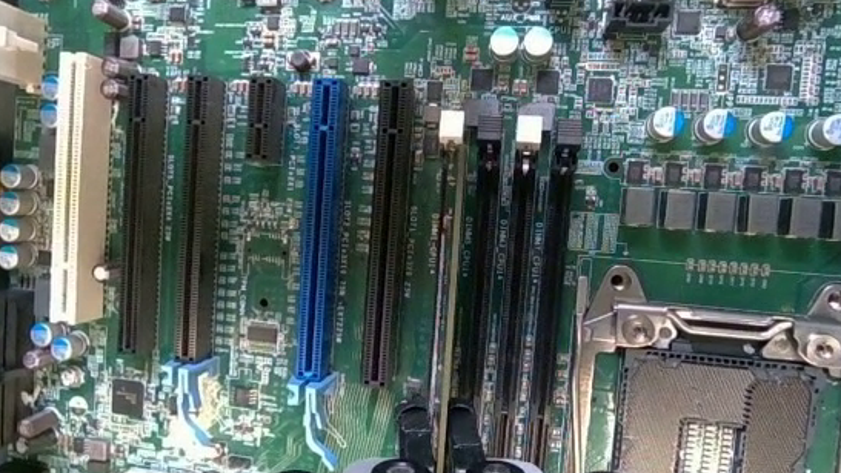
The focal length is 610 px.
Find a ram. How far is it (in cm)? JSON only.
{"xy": [442, 274], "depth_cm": 18.0}
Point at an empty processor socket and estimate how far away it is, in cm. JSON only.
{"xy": [718, 435], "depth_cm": 16.7}
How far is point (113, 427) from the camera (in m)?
0.207
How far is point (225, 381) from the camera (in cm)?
19.8
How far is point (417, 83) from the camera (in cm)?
18.1
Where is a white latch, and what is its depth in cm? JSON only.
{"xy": [451, 128], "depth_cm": 16.1}
